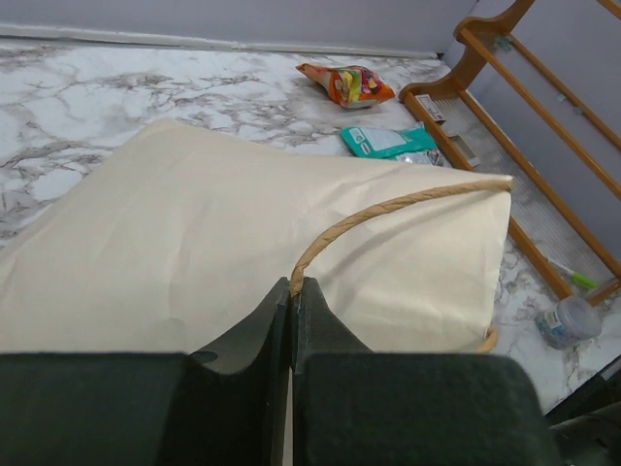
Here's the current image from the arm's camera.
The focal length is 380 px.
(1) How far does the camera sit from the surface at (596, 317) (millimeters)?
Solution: The depth is 509 millimeters.
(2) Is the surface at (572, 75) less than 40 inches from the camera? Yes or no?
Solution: Yes.
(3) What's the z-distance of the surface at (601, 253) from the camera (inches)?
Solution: Looks like 26 inches.
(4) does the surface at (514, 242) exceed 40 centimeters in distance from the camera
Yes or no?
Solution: Yes.
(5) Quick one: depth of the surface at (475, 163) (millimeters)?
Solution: 684 millimeters from the camera.
